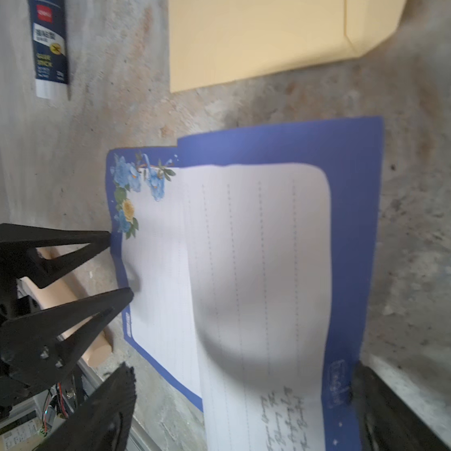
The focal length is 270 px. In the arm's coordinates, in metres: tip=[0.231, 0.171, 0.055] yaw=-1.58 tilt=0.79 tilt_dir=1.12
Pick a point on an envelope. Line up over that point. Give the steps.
Envelope: pixel (256, 20)
Spot straight below the gripper: (302, 331)
Offset right in the image: about -0.024 m
Offset up in the image: about 0.129 m
Image right, in the arm's axes = (cos(yaw), sin(yaw)) = (cos(-1.58), sin(-1.58)) = (-0.009, -1.000)
Image up, in the arm's axes = (-sin(yaw), cos(yaw)) = (1.000, -0.009)
Move = offset right * image right + offset up * image up = -0.024 * (-0.009, -1.000) + 0.129 * (1.000, -0.009) = (0.129, 0.023) m
Goal = tip + move = (0.231, 0.171) + (0.129, 0.023) = (0.360, 0.194) m
Distance to move = sqrt(0.129^2 + 0.023^2) = 0.131 m
Already lined up (within 0.02 m)? 0.131 >= 0.02, so no
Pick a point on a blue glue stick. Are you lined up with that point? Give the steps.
Blue glue stick: pixel (51, 84)
Spot straight below the gripper: (302, 331)
Offset right in the image: about -0.249 m
Offset up in the image: about 0.148 m
Image right, in the arm's axes = (cos(yaw), sin(yaw)) = (cos(-1.58), sin(-1.58)) = (-0.009, -1.000)
Image up, in the arm's axes = (-sin(yaw), cos(yaw)) = (1.000, -0.009)
Move = offset right * image right + offset up * image up = -0.249 * (-0.009, -1.000) + 0.148 * (1.000, -0.009) = (0.150, 0.248) m
Goal = tip + move = (0.231, 0.171) + (0.150, 0.248) = (0.381, 0.419) m
Distance to move = sqrt(0.150^2 + 0.248^2) = 0.290 m
Lined up (within 0.02 m)? 0.290 >= 0.02, so no
